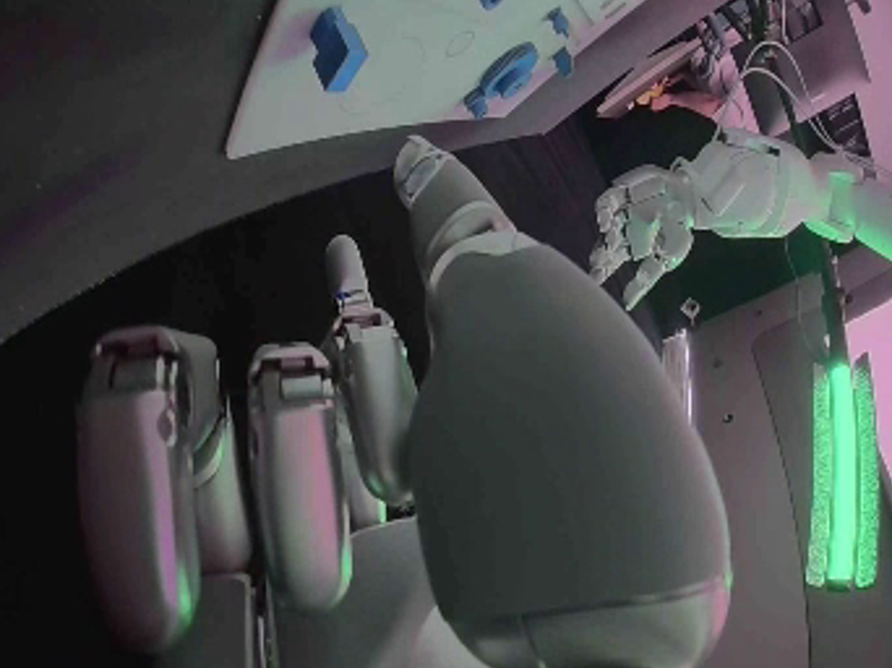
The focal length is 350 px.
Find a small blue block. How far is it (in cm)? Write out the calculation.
Pixel: (337, 48)
Edges: (334, 8), (344, 91)
Apparent size = sqrt((344 - 334)**2 + (91 - 8)**2) = 84 px
Physical size ~ 3.1 cm
Depth = focal length * physical size / apparent size = 350 * 3.1 / 84 = 12.9 cm
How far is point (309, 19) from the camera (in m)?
0.126
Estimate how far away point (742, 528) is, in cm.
113.2
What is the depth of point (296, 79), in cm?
15.5
